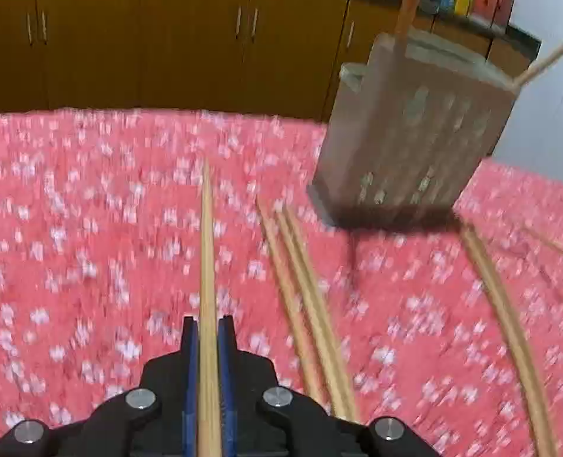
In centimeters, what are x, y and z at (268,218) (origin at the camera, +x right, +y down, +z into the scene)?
(-0.9, -0.7, 25.7)

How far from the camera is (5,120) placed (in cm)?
28.0

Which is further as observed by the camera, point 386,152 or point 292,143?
point 292,143

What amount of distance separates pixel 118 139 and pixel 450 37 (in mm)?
1540

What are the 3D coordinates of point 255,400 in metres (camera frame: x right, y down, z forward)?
(-0.005, 0.041, 0.081)

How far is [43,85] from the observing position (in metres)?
1.049

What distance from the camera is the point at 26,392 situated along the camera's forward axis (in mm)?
128

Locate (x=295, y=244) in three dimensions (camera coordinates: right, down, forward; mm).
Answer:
(10, 10, 243)

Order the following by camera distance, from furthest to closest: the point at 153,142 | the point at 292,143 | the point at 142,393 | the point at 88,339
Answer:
the point at 292,143 > the point at 153,142 > the point at 88,339 > the point at 142,393

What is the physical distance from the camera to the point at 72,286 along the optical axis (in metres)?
0.178

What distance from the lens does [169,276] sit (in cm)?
20.2

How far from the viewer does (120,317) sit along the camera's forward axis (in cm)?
17.4

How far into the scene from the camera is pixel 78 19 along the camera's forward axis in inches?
36.59

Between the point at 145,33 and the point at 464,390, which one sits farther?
the point at 145,33

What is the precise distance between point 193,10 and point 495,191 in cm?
108.9

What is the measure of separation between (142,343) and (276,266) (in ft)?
0.311

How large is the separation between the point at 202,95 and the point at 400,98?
1219 millimetres

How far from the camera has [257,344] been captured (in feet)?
0.605

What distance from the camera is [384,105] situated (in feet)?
0.646

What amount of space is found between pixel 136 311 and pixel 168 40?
3.883 feet

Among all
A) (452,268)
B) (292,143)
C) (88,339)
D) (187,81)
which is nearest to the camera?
(88,339)

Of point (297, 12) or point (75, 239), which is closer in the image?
point (75, 239)

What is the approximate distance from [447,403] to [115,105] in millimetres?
1370
